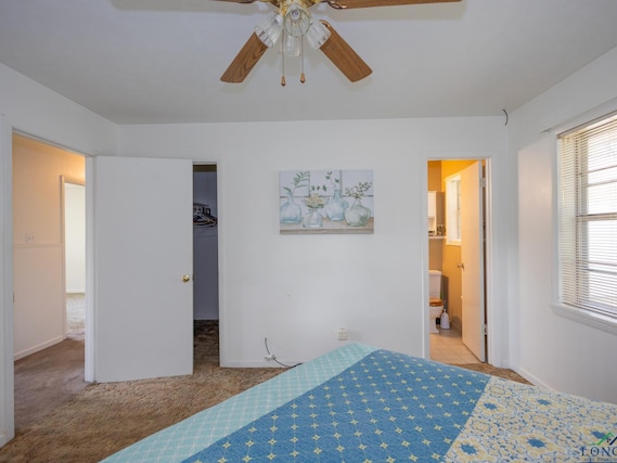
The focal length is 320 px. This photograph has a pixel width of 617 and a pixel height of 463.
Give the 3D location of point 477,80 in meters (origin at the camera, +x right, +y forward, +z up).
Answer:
(1.23, 2.31, 1.10)

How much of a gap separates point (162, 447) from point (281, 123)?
2.75 m

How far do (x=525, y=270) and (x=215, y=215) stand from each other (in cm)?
415

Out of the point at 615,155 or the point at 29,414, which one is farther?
the point at 29,414

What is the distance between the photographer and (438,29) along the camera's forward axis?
1726 mm

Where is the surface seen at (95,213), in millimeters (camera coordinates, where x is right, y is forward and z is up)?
(-1876, 2856, 163)

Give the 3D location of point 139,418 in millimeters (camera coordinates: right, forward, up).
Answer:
(-1213, 2316, -1339)

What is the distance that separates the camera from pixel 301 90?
8.10 feet

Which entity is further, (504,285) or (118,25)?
(504,285)

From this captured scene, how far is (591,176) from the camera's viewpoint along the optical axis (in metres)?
2.18

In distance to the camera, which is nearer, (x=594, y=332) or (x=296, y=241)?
(x=594, y=332)

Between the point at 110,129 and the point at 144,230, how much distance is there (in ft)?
3.57

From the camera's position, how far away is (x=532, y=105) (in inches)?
105

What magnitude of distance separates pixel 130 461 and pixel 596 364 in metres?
2.65

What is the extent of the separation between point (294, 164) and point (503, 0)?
199 cm

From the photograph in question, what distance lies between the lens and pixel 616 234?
1.98 metres

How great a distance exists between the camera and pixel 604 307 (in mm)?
2069

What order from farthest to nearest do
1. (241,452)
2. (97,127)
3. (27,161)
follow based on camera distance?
1. (27,161)
2. (97,127)
3. (241,452)

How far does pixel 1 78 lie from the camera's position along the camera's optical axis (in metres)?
2.08

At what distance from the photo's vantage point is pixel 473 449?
1.00m

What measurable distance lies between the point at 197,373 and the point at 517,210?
10.9 feet

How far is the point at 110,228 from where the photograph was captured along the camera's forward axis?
2850mm

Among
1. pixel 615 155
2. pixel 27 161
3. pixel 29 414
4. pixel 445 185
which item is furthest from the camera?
pixel 445 185
